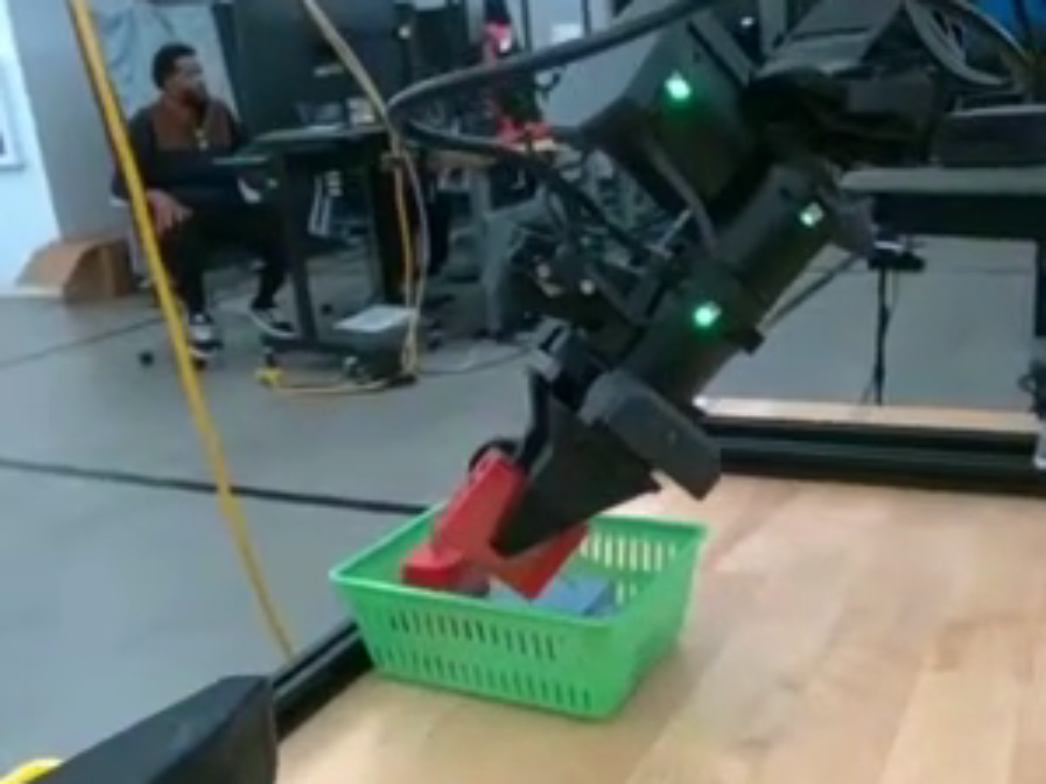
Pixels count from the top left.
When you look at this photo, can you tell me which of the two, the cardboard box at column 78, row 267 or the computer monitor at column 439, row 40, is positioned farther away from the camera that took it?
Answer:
The cardboard box.
